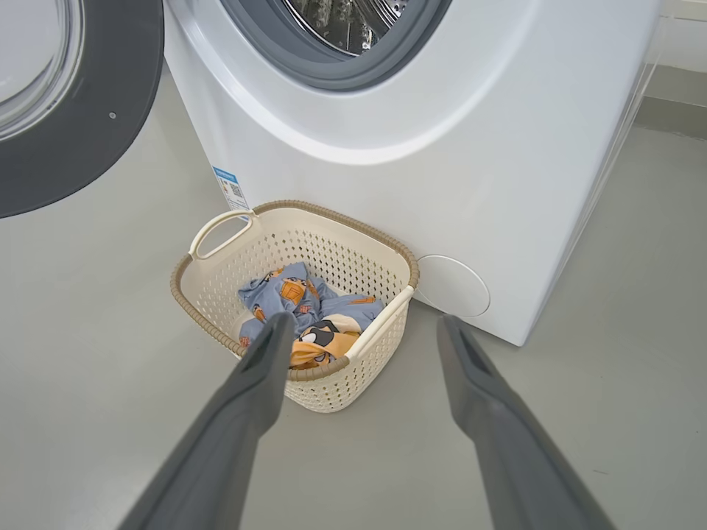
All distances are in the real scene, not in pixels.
spatial distance the spot at pixel x=668, y=107 to the spot at pixel x=252, y=193: 0.87 m.
farther from viewpoint the spot at pixel x=83, y=171 vs the spot at pixel x=668, y=107: The spot at pixel x=668, y=107.
farther from camera (the spot at pixel x=563, y=207 vs the spot at pixel x=686, y=358): The spot at pixel x=686, y=358.
farthest of the spot at pixel x=252, y=193 and the spot at pixel x=253, y=73: The spot at pixel x=252, y=193.
